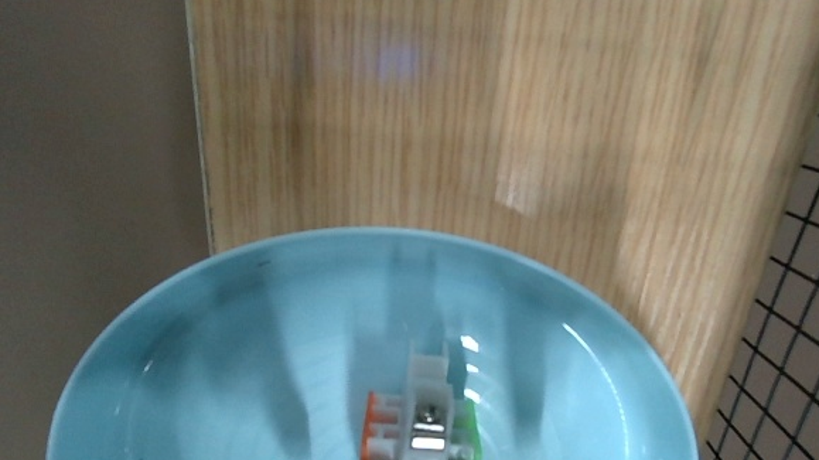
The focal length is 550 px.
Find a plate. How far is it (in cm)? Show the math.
Location: (236, 374)
Endpoints: (51, 432), (692, 432)
Size in the image = 692 - 51 = 641 px
Physical size ≈ 16.9 cm
Depth = focal length * physical size / size in the image = 550 * 16.9 / 641 = 14.5 cm
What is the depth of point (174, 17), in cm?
25.8
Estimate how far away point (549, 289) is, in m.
0.137
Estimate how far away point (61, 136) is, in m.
0.277
